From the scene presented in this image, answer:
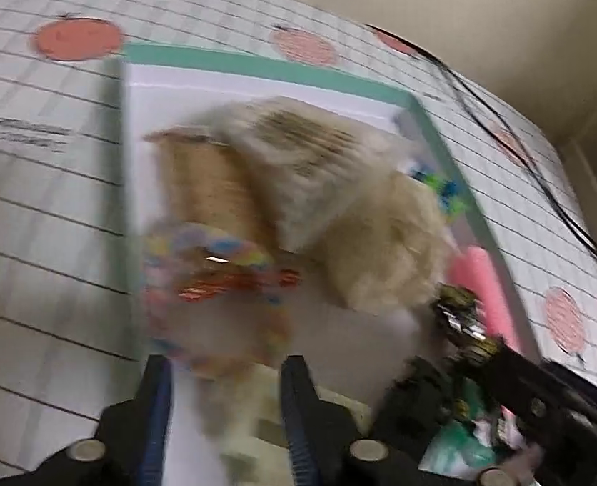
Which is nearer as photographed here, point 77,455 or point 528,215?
point 77,455

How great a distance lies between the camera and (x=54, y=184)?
0.196 metres

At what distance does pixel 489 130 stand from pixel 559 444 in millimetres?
425

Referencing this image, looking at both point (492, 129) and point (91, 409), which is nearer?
point (91, 409)

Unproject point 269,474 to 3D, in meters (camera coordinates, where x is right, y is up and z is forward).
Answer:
(-0.008, -0.082, 0.141)

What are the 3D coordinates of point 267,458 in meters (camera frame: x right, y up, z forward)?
(-0.009, -0.077, 0.145)

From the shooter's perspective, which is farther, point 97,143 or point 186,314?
point 97,143

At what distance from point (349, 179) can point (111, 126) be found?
0.141 metres

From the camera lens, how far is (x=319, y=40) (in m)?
0.393

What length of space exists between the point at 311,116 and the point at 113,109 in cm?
12.0

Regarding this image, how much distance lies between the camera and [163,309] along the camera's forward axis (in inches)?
6.87

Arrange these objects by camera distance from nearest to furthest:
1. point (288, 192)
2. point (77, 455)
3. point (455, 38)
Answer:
point (77, 455) → point (288, 192) → point (455, 38)

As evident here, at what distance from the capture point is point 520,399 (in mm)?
130

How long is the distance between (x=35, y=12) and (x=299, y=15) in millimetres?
258

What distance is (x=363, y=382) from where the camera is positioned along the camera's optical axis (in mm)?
208

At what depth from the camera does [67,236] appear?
7.26 inches

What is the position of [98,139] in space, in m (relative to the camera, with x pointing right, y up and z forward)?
(-0.110, 0.059, 0.222)

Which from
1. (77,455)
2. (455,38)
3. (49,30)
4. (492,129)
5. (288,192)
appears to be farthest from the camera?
(455,38)

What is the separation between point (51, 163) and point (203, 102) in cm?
10.7

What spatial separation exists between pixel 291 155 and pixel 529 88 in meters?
0.527

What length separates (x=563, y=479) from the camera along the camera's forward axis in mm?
77

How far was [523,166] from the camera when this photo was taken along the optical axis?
1.448ft

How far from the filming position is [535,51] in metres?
0.504
